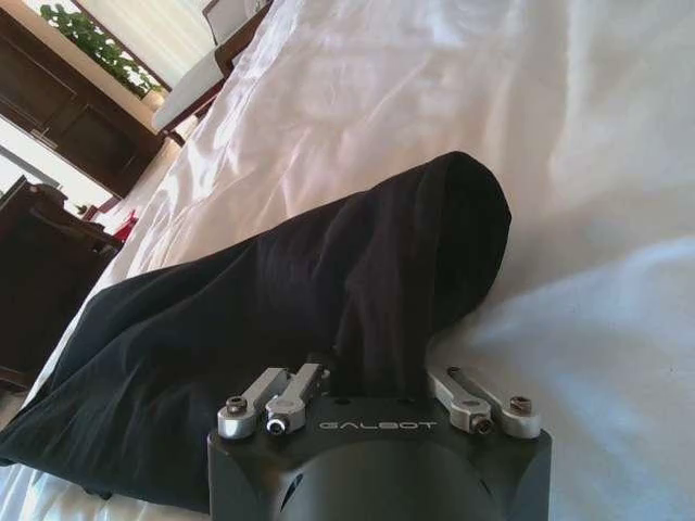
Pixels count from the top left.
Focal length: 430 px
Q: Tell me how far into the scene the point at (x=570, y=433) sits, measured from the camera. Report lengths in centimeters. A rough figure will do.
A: about 15 cm
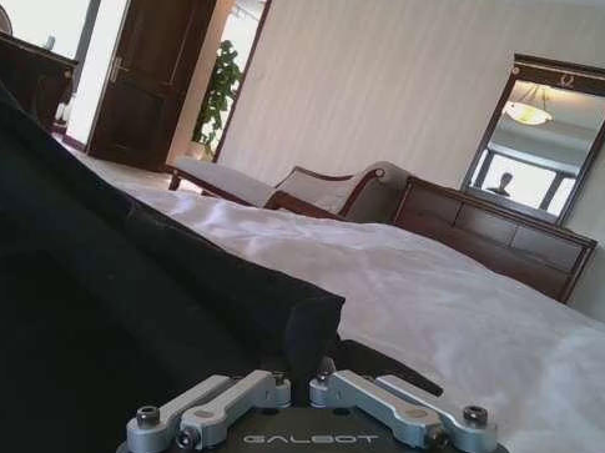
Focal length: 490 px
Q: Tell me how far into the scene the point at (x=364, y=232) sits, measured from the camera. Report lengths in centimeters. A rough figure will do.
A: about 131 cm
